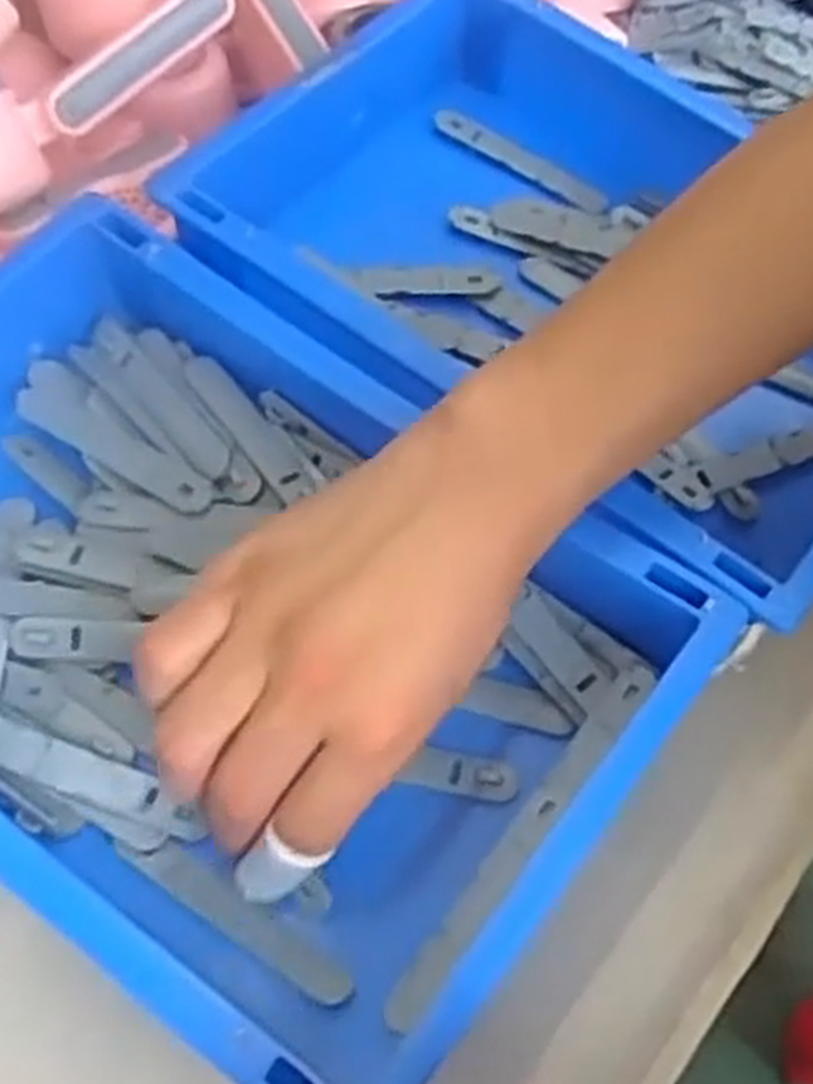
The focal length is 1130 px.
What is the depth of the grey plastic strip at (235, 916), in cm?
38.5
